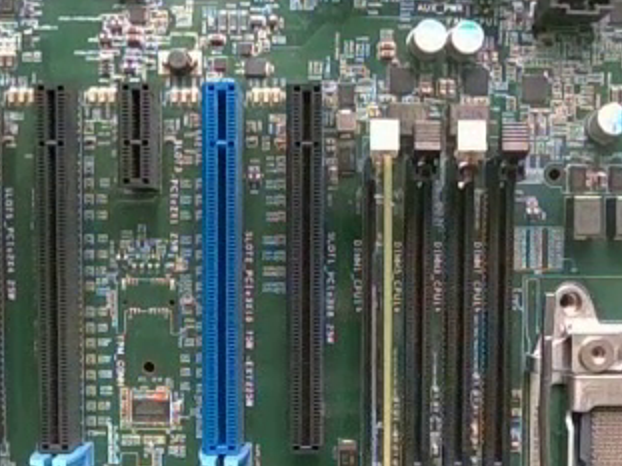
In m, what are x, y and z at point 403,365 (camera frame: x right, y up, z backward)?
(0.023, -0.034, -0.199)

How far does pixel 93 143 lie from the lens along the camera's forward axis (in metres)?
0.203

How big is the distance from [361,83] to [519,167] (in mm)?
46

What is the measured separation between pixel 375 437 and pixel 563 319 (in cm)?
5.7

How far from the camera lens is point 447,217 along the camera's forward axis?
0.200 m

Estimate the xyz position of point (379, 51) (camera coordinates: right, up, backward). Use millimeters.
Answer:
(17, 46, -203)

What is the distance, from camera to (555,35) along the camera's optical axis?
20.3 centimetres

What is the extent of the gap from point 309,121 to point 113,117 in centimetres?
5.0

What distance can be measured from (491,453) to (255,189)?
0.090m

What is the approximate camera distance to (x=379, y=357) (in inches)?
7.81

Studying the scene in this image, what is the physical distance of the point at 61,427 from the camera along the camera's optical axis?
0.638 ft

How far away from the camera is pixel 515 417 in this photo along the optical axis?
0.199 meters

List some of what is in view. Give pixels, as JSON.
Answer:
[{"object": "ram", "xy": [385, 337]}]

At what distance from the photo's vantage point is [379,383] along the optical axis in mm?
198

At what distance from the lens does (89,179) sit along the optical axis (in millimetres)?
203
